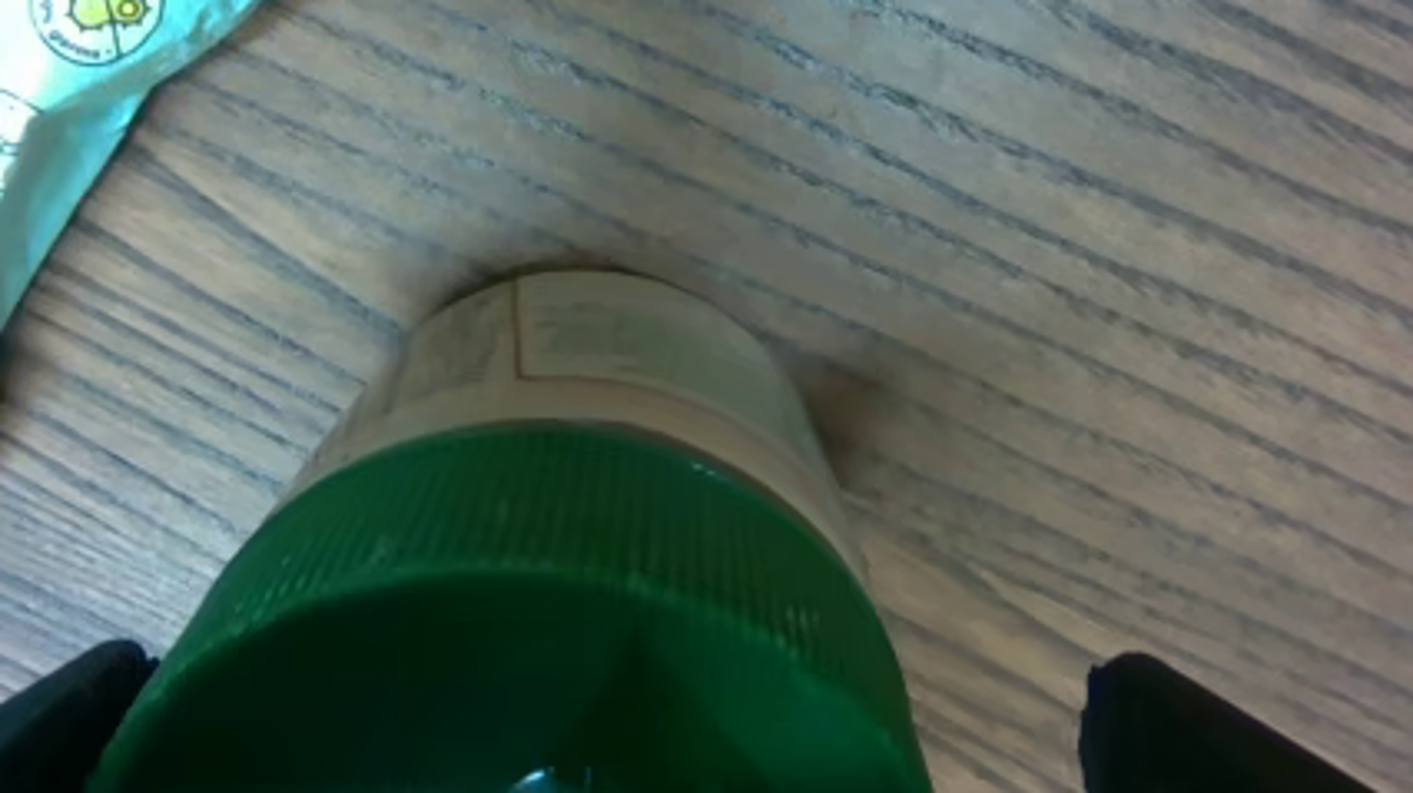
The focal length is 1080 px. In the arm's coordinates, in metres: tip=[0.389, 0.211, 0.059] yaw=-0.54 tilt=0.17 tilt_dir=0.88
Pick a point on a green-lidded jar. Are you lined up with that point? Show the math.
Green-lidded jar: at (525, 695)
Where the gripper would land: (644, 435)
Error right in the picture ≈ -0.009 m
Error up in the picture ≈ 0.018 m (as if seen from straight overhead; perspective puts the point's pixel below the landing spot)
Picture right, in the arm's axes = (cos(yaw), sin(yaw)) = (cos(-0.54), sin(-0.54)) = (0.858, -0.514)
Picture up, in the arm's axes = (-sin(yaw), cos(yaw)) = (0.514, 0.858)
Move = error right × picture right + error up × picture up = -0.009 × (0.858, -0.514) + 0.018 × (0.514, 0.858) = (0.002, 0.020) m
New position = tip + move = (0.389, 0.211) + (0.002, 0.020) = (0.391, 0.231) m
Distance to move = √(0.002² + 0.020²) = 0.02010 m
Lined up (within 0.02 m)? 0.02010 ≥ 0.02, so no
